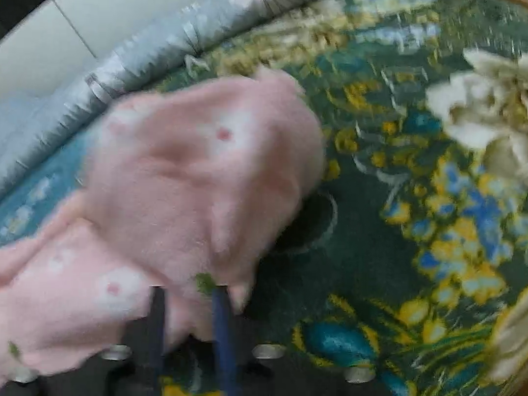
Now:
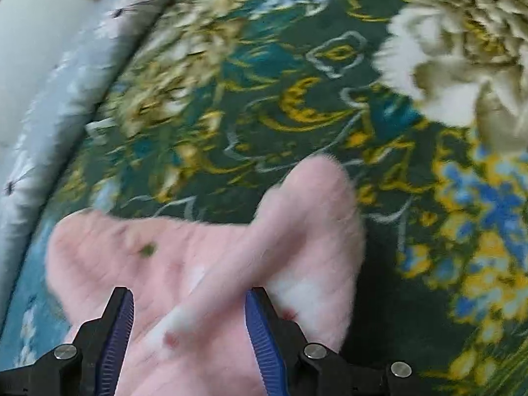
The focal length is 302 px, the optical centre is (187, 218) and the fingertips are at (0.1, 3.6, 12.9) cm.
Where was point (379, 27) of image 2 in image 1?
[442, 74]
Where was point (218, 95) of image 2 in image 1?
[303, 73]
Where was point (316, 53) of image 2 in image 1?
[388, 71]
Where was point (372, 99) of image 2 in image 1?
[412, 109]
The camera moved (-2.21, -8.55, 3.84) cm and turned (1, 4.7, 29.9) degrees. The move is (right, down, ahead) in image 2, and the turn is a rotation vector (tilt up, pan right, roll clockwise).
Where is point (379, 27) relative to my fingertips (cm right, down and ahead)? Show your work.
In image 1: (442, 74)
Lens distortion: too large to triangulate
Depth by eye ≈ 17.0 cm
Right of the camera ≈ 15.5 cm
Down from the camera ≈ -15.5 cm
Offset = (right, down, depth) - fingertips = (15.5, -15.5, 17.0) - (0.1, 3.6, 12.9) = (15.4, -19.1, 4.1) cm
If I closed now, would that point be between the fingertips? no
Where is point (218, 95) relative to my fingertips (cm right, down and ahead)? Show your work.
In image 1: (303, 73)
Lens distortion: too large to triangulate
Depth by eye ≈ 28.8 cm
Right of the camera ≈ 3.2 cm
Down from the camera ≈ -12.5 cm
Offset = (right, down, depth) - fingertips = (3.2, -12.5, 28.8) - (0.1, 3.6, 12.9) = (3.1, -16.1, 15.9) cm
If I closed now, would that point be between the fingertips? no
